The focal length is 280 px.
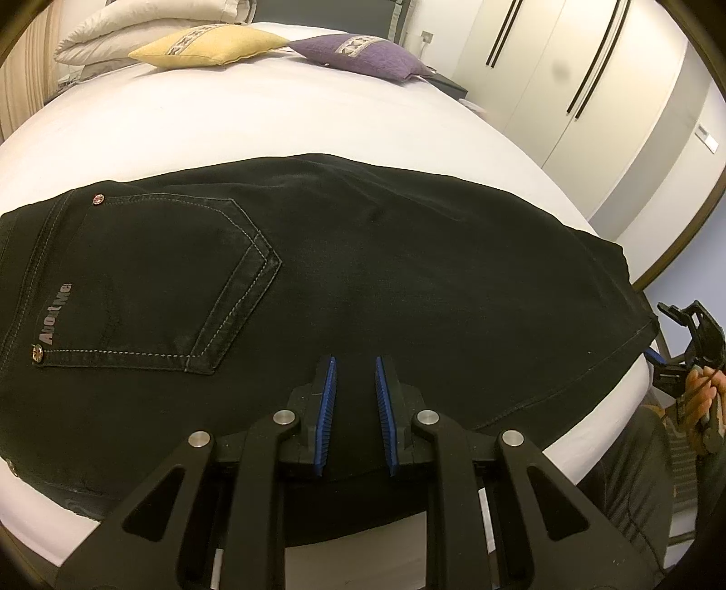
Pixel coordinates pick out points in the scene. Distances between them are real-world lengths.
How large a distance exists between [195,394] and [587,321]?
11.52 inches

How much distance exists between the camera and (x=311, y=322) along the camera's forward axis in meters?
0.136

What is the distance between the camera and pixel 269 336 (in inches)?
5.03

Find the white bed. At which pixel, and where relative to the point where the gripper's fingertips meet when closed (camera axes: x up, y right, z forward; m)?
(272, 118), offset (0.265, -0.110, 0.175)

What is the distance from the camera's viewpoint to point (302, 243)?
16.4 cm

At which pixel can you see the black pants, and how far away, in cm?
[363, 272], 16.2 cm

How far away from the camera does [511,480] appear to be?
4.9 centimetres

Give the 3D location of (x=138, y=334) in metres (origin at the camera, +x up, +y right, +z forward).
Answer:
(-0.020, -0.109, 0.109)

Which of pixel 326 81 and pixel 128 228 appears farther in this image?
pixel 326 81

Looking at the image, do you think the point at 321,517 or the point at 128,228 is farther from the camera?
the point at 128,228

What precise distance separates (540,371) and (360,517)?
140 millimetres

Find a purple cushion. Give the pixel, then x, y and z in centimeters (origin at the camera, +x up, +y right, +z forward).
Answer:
[358,54], at (67.1, 0.6, 57.5)

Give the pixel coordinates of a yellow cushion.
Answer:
[209, 46]

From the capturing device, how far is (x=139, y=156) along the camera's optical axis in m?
0.215

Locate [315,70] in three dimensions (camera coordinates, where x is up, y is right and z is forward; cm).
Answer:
(57.1, -10.4, 54.3)

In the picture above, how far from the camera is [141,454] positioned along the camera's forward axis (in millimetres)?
79

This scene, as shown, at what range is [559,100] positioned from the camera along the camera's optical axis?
0.910 meters

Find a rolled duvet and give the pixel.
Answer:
[150,22]

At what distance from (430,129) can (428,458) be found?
1.603 feet

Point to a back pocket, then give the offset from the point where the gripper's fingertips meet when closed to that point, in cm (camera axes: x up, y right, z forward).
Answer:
(159, 282), offset (4.2, -10.7, -0.4)

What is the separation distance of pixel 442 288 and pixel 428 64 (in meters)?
2.292

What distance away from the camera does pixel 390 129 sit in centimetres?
36.1

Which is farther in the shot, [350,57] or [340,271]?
[350,57]
